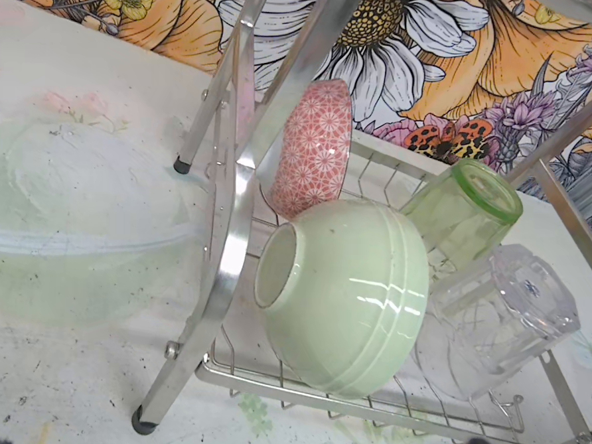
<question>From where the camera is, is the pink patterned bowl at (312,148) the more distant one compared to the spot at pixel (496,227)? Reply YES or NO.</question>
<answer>NO</answer>
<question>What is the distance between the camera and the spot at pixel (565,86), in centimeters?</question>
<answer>I'd estimate 71.9 centimeters.</answer>
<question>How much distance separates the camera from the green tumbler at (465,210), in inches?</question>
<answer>The camera is 13.5 inches from the green tumbler at (465,210).</answer>
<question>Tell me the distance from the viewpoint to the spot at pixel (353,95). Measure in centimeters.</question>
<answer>Depth: 66.1 centimeters.</answer>
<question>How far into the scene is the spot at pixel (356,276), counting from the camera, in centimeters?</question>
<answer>Estimated at 22.2 centimeters.</answer>
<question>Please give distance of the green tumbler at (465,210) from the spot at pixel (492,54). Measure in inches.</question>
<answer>It's about 15.9 inches.</answer>
